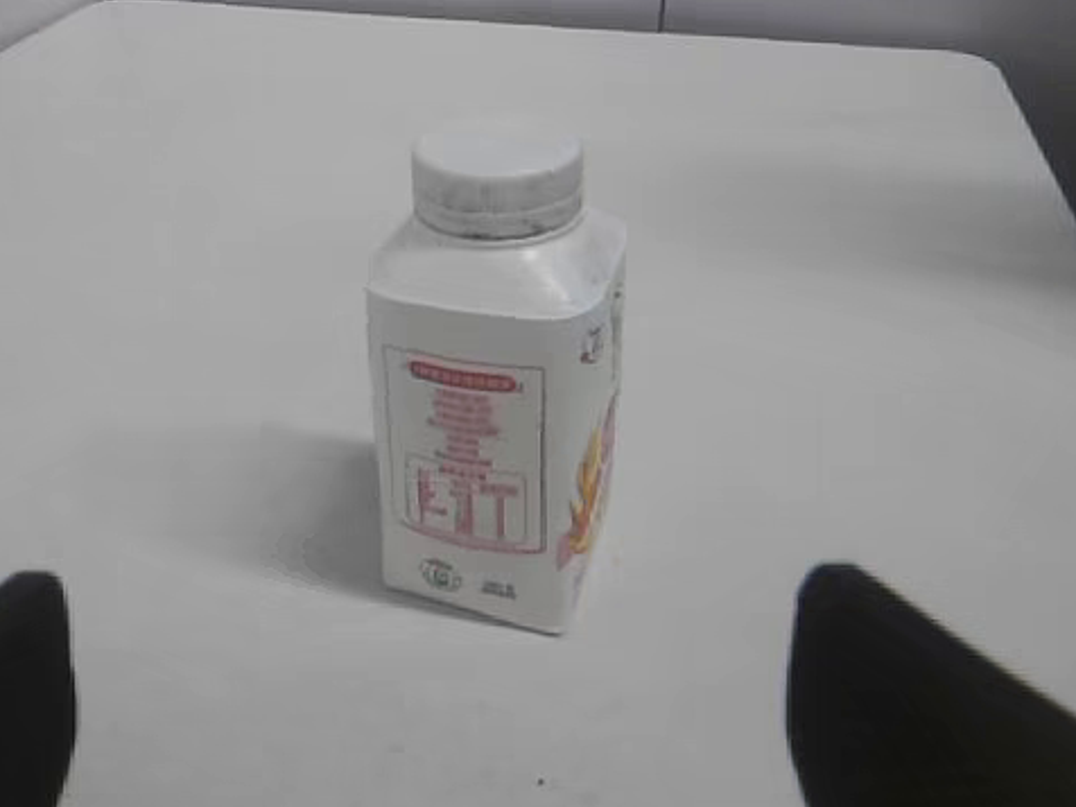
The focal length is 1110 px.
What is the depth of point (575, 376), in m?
0.284
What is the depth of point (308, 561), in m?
0.333
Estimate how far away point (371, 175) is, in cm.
57.2
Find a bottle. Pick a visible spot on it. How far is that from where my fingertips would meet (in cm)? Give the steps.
Where the fingertips would meet: pixel (433, 628), depth ≈ 12.0 cm
Bottle: pixel (496, 435), depth ≈ 29.1 cm
Ahead = object depth − fingertip depth = 29.1 − 12.0 = 17.1 cm
Right of the fingertips ≈ 1.9 cm
Down from the fingertips ≈ -0.4 cm
Total distance = √(ahead² + right² + down²) = √(17.1² + 1.9² + (-0.4)²) = 17.2 cm
